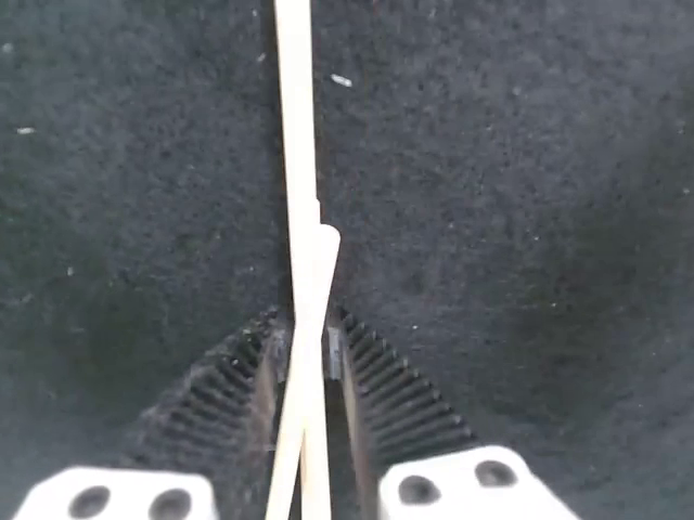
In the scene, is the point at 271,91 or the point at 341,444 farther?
the point at 341,444

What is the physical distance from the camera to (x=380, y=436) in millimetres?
89

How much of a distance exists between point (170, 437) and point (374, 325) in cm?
5.1

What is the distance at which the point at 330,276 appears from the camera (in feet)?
0.365

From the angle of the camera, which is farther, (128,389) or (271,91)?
(128,389)

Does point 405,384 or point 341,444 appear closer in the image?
point 405,384

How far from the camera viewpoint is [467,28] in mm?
94

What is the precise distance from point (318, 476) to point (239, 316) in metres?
0.046

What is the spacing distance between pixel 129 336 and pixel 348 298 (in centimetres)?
5.2

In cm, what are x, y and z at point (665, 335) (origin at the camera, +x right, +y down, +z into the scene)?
(7.9, 2.0, 12.0)

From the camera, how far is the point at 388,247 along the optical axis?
110 mm

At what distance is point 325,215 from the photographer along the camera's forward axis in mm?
107

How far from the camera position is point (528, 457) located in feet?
0.435

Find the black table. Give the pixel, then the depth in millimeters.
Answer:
(521, 161), 104 millimeters

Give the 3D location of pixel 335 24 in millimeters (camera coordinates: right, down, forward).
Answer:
(-1, -43, 93)

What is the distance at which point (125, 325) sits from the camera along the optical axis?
0.115m

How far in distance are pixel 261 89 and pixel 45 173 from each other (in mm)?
48

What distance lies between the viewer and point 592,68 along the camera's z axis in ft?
0.320
